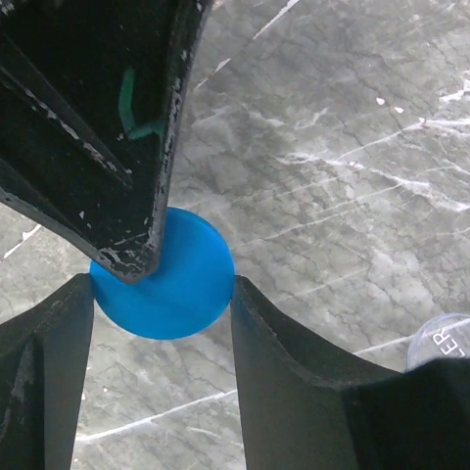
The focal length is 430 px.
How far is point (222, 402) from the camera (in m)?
0.233
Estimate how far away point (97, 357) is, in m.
0.235
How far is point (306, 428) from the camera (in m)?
0.059
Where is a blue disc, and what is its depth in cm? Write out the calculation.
Pixel: (165, 307)
Edge pixels: (112, 321), (225, 241)
Span in pixels = sqrt((225 - 112)**2 + (321 - 241)**2) = 138 px
Physical span ~ 5.0 cm
Depth = focal length * physical span / span in pixels = 430 * 5.0 / 138 = 15.6 cm
